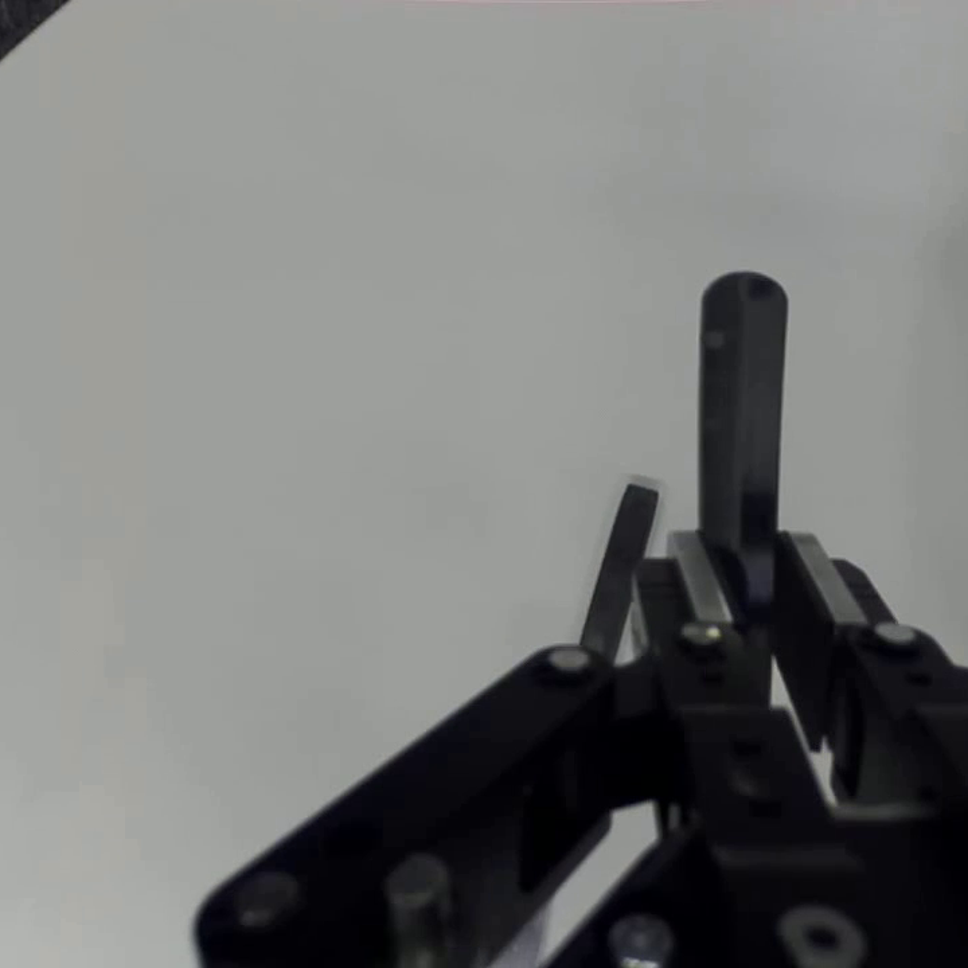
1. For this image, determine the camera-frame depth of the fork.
~17cm
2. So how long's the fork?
~5cm
